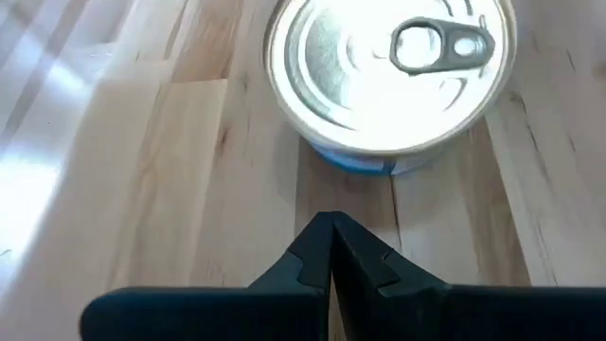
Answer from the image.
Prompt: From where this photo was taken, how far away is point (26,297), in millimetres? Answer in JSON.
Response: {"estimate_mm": 136}

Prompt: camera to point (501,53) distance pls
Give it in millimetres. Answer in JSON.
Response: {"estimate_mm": 95}

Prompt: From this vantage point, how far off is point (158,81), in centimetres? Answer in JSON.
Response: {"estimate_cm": 18.8}

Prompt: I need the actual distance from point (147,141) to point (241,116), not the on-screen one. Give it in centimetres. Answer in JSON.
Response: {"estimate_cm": 5.4}

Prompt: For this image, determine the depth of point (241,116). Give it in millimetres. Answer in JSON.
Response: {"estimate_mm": 165}

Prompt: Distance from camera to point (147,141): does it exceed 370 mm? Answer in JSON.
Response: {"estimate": false}

